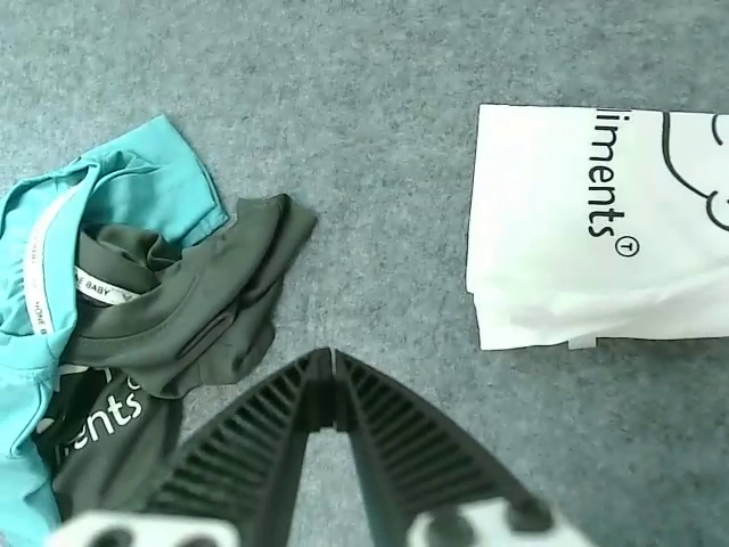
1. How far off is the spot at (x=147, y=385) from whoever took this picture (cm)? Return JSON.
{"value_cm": 28.6}
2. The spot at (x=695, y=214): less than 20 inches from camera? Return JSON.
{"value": true}
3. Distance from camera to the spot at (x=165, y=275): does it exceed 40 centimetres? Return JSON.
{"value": false}
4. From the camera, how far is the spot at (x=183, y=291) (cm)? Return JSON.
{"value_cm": 29.7}
